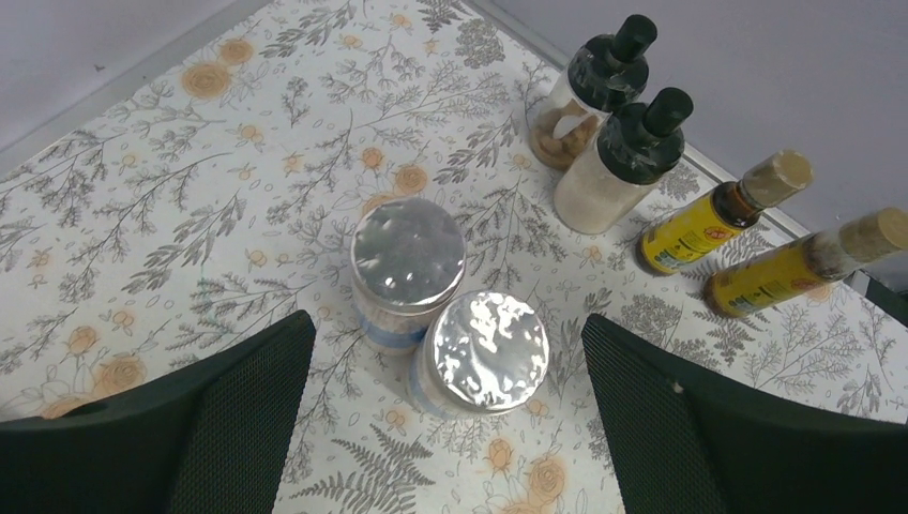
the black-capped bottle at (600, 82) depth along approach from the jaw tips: 9.4 inches
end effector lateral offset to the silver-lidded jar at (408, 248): 0.8 inches left
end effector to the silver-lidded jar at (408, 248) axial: 2.6 inches
